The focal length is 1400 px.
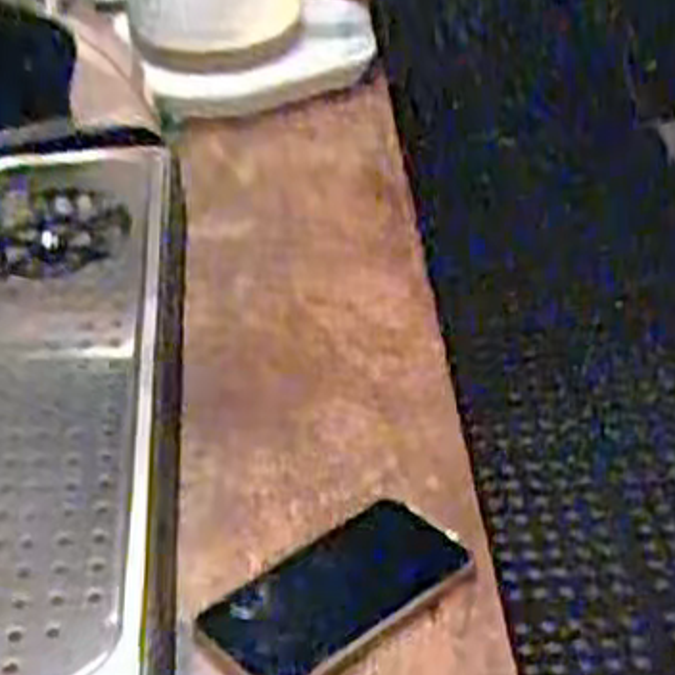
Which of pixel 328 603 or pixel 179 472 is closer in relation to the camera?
pixel 328 603

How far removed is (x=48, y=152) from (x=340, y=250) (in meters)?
0.214

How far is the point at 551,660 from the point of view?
39.76 inches

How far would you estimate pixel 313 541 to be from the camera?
2.447ft

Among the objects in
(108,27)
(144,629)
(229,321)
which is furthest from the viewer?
(108,27)

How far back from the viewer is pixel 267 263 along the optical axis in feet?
3.125

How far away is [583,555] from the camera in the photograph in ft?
3.174

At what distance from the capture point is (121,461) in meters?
0.757

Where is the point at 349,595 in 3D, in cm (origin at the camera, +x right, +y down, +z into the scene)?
(0.7, 13.3, 71.7)

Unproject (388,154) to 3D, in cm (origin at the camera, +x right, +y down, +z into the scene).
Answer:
(3.8, -13.6, 107.1)

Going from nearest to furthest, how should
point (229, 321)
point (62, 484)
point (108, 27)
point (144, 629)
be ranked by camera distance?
point (144, 629) → point (62, 484) → point (229, 321) → point (108, 27)

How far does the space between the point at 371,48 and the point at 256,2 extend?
0.123 metres

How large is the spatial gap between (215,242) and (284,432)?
200 millimetres

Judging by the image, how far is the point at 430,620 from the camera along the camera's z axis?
27.76 inches

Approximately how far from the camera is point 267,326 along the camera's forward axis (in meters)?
0.913

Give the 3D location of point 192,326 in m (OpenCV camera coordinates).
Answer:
(-0.093, -0.007, 0.905)

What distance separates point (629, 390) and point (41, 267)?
0.387 m

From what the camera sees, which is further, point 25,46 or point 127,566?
point 25,46

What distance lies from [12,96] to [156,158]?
0.401ft

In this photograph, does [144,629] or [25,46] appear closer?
[144,629]

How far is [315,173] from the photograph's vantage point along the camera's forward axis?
1.039 metres

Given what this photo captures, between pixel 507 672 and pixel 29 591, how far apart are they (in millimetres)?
238

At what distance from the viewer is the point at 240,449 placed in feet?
2.667
